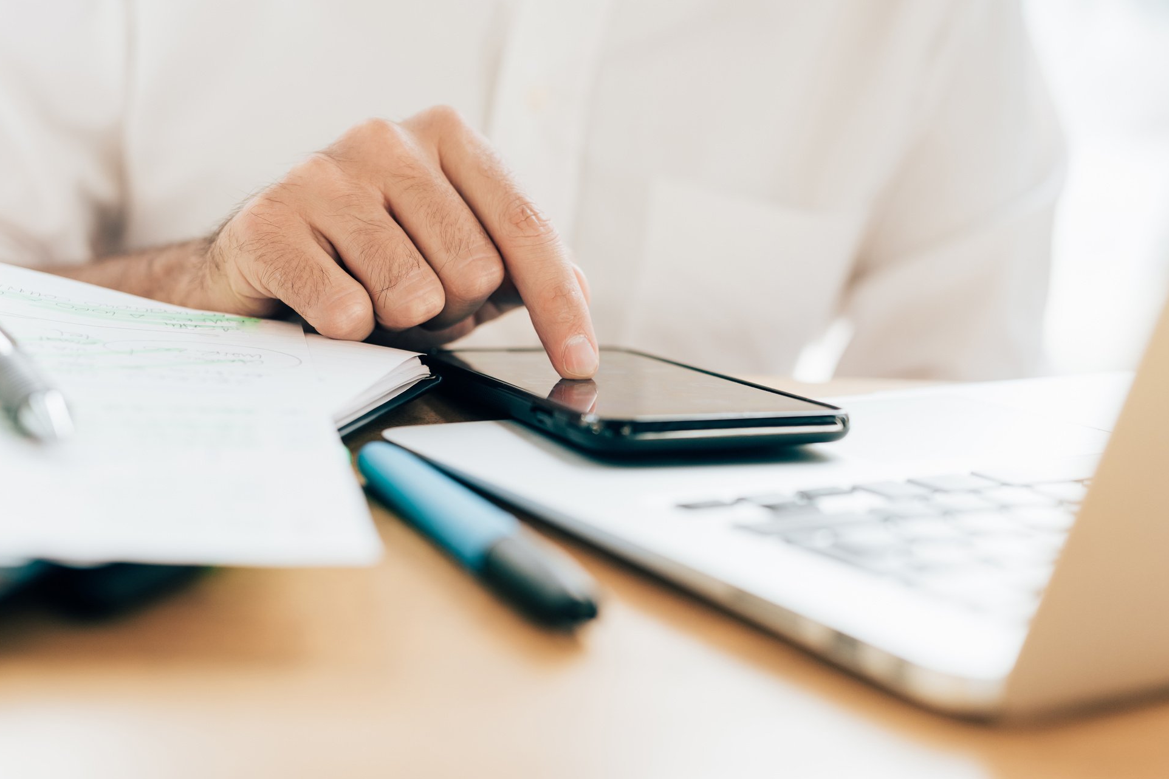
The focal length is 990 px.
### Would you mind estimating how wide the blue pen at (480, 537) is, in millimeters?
It measures about 15 mm.

